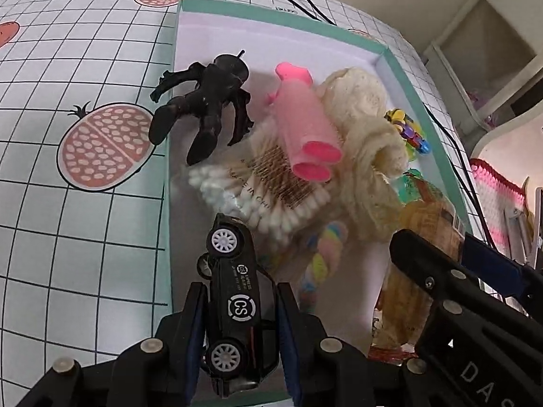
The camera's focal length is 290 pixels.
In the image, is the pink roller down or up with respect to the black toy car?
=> up
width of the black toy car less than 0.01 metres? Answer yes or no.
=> no
